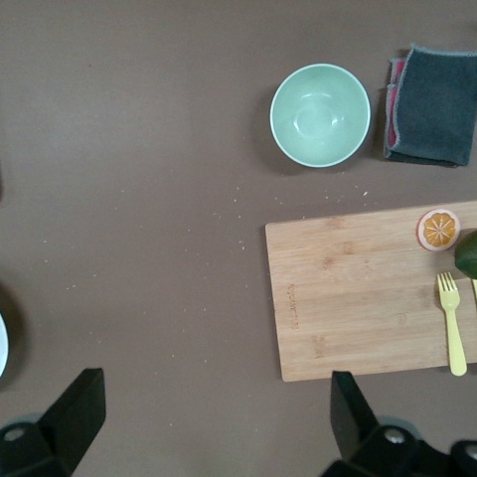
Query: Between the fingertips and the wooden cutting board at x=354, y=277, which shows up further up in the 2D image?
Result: the wooden cutting board at x=354, y=277
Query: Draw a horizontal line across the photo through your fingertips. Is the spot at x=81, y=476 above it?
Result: no
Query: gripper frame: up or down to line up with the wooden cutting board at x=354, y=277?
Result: down
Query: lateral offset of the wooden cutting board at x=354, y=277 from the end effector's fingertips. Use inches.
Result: right by 6.5
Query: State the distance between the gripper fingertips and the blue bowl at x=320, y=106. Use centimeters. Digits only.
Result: 41.7
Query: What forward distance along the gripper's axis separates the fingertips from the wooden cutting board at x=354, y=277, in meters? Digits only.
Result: 0.370
